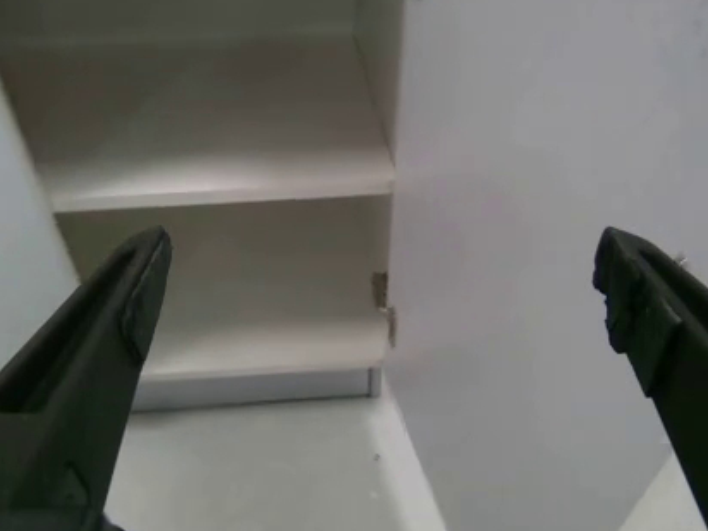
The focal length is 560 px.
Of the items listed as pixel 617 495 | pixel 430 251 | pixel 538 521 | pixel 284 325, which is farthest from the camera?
pixel 284 325

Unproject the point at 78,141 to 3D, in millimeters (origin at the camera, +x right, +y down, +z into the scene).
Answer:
(-329, -147, 660)

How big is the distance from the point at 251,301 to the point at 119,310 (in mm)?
736

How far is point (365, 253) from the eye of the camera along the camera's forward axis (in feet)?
2.894

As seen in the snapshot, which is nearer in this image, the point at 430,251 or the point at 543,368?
the point at 543,368

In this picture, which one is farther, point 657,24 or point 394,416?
point 394,416

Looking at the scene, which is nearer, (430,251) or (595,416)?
(595,416)

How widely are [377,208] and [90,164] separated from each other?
358 millimetres

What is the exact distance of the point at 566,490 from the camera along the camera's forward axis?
0.329 meters

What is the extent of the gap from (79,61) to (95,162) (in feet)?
1.041

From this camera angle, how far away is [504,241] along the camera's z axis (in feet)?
1.177

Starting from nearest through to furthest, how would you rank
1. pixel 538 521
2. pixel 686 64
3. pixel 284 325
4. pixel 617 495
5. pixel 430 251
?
pixel 686 64, pixel 617 495, pixel 538 521, pixel 430 251, pixel 284 325

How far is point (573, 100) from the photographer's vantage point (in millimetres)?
264

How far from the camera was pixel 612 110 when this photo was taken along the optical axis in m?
0.238

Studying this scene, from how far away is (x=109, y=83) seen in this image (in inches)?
30.89

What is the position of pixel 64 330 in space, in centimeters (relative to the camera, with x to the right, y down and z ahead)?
(-4.7, 1.1, 9.0)

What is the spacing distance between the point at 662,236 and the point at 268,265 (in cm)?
69.7

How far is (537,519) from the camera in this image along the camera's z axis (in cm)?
37.2

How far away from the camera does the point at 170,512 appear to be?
2.411 ft

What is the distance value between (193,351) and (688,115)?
0.679 meters

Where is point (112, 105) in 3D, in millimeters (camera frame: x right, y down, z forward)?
(-318, -210, 730)

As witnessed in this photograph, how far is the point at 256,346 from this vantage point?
770 mm

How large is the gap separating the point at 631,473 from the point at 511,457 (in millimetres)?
148
